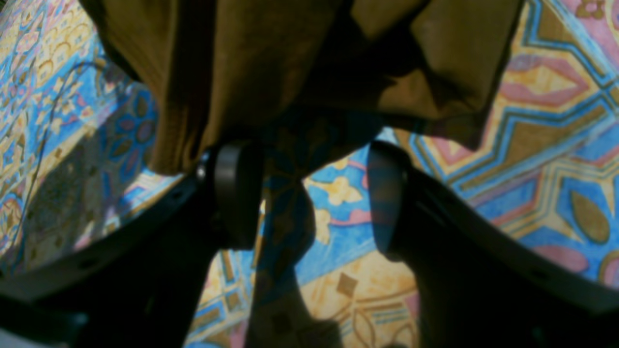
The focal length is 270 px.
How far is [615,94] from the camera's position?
0.092 m
